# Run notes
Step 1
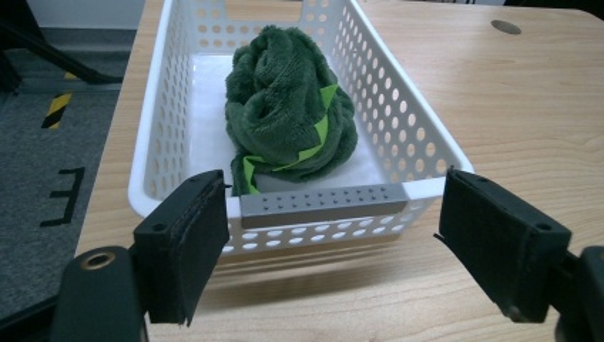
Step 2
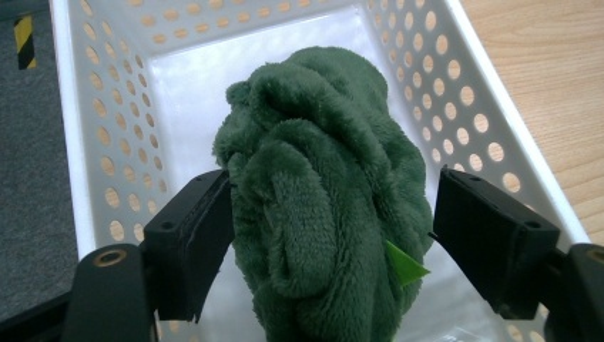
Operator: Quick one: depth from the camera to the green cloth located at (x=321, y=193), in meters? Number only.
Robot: 0.095
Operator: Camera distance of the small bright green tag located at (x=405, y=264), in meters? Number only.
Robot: 0.105
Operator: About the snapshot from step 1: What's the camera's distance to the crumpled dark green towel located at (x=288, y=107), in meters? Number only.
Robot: 0.170
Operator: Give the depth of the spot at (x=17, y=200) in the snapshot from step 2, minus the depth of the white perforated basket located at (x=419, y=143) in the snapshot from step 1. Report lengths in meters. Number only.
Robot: 0.597
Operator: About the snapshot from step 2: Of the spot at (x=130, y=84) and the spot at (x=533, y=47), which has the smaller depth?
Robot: spot at (x=130, y=84)
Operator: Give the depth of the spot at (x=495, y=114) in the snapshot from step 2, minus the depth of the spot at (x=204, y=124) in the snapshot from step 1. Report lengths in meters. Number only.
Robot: -0.141
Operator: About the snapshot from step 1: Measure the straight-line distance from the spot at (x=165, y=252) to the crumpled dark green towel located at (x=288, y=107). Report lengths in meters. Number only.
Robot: 0.119
